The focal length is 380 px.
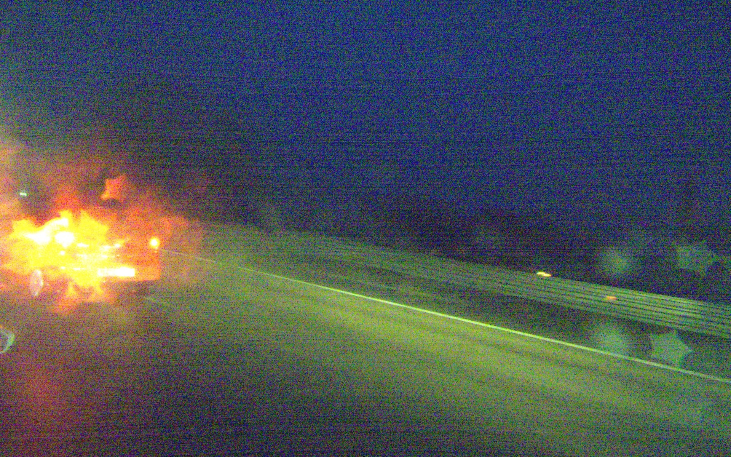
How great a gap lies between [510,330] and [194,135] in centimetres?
4088

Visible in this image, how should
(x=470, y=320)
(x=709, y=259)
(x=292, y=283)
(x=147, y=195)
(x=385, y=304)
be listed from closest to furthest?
(x=470, y=320) < (x=385, y=304) < (x=292, y=283) < (x=709, y=259) < (x=147, y=195)

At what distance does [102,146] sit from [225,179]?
400 inches

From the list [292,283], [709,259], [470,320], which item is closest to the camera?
[470,320]

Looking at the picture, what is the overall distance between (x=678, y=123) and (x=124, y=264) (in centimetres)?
532

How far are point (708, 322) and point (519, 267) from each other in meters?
4.34

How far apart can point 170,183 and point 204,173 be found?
5.74m

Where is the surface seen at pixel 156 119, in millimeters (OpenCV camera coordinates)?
(-20497, -11134, 36567)

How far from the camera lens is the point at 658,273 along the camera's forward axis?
12348 millimetres

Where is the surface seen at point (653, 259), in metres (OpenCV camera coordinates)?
(9.44, 0.65, 12.40)

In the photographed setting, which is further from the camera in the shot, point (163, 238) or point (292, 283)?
point (292, 283)

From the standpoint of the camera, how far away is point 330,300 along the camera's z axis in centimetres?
940

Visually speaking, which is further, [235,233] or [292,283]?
[235,233]

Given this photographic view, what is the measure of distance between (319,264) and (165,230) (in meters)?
9.72

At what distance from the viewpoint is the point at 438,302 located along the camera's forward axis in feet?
39.3

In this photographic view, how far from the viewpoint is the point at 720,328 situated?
8.75m

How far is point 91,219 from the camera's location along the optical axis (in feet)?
16.8

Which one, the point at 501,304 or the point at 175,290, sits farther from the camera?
the point at 501,304

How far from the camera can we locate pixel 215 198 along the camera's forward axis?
3793cm

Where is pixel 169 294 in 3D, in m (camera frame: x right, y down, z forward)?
(-2.70, 0.74, 5.11)

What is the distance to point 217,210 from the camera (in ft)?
112

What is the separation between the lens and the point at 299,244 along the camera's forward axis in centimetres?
1549

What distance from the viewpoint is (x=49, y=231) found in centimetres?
558
